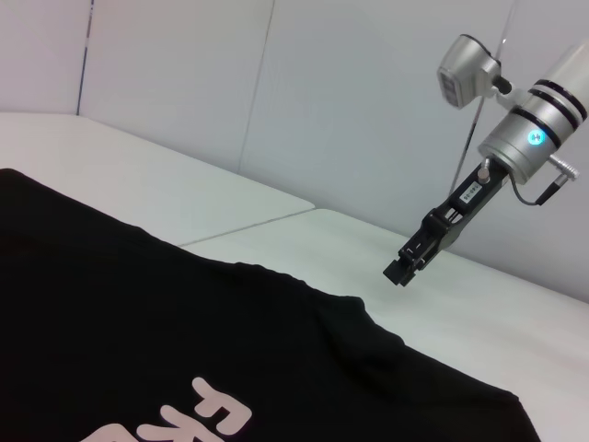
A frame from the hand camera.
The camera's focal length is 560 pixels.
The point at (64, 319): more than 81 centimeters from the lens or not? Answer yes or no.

No.

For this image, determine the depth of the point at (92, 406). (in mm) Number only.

335

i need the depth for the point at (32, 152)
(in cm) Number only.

81.3

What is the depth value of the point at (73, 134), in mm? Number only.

966

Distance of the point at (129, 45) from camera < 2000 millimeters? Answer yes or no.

Yes.

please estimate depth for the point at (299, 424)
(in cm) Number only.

36.4

